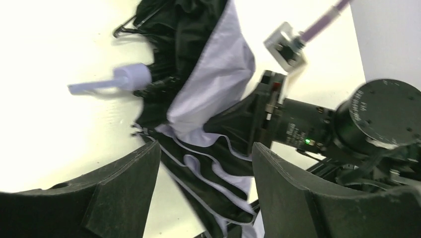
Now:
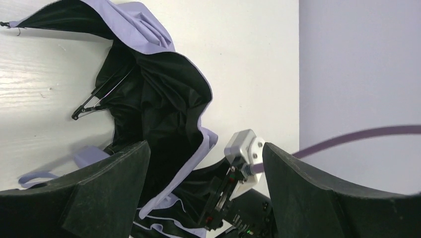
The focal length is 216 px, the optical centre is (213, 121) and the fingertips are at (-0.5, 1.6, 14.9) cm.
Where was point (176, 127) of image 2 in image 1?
[205, 23]
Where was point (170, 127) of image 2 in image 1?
[199, 24]
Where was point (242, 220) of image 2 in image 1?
[298, 128]
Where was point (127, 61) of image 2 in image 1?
out of view
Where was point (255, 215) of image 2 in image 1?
[312, 119]
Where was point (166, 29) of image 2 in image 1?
out of view
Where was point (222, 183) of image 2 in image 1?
[267, 86]
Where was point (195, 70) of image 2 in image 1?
out of view
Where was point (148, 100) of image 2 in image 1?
[179, 4]
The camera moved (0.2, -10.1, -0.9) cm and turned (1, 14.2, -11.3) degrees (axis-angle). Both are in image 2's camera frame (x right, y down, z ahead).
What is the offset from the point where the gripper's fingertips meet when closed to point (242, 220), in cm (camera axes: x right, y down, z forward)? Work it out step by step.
Match in image 1: (298, 128)
Lens distortion: small
Corrected for the turn = (298, 128) rotated by (-1, -14.2, 11.3) degrees = (238, 142)
Disparity in y = 142 - 220 = -78 px
Pixels from centre = 142 - 121 = 21 px
Depth = (focal length × move down - pixels from centre × move ahead) / disparity = (216 × (-10.1) - 21 × (-0.9)) / (-78) = (-2181.6 - (-18.9)) / (-78) = -2162.7 / (-78) = 27.7 cm
Right of the camera = (x - centre x) × depth / focal length = (242 - 213) × 27.7 / 216 = 3.7 cm
Down from the camera = (y - centre y) × depth / focal length = (220 - 121) × 27.7 / 216 = 12.7 cm
Offset = (right, down, depth) - fingertips = (3.7, 12.7, 27.7) - (-0.5, 1.6, 14.9) = (4.2, 11.1, 12.8) cm
Is that point where the fingertips would close? no
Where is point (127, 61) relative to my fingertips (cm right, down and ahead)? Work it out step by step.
Match in image 1: out of view, so can't triangulate
Depth ≈ 28.2 cm
Right of the camera = (x - centre x) × depth / focal length = (127 - 213) × 28.2 / 216 = -11.2 cm
Down from the camera = (y - centre y) × depth / focal length = (61 - 121) × 28.2 / 216 = -7.8 cm
Offset = (right, down, depth) - fingertips = (-11.2, -7.8, 28.2) - (-0.5, 1.6, 14.9) = (-10.7, -9.4, 13.3) cm
Is that point where the fingertips would close? no
